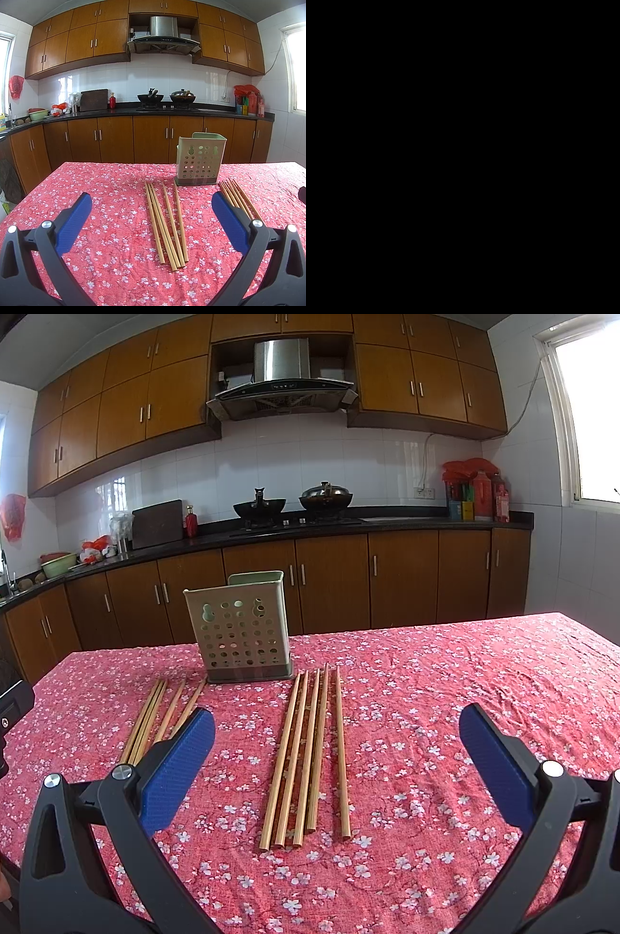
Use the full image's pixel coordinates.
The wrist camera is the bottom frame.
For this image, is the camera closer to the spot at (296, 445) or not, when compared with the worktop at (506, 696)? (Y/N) N
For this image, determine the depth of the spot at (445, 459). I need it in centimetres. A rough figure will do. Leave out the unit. 182
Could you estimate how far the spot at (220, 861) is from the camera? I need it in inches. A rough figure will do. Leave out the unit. 6
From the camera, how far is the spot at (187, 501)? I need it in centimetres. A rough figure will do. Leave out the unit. 183
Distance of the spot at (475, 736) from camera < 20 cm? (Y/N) Y
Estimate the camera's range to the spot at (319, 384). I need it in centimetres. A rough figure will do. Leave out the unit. 124
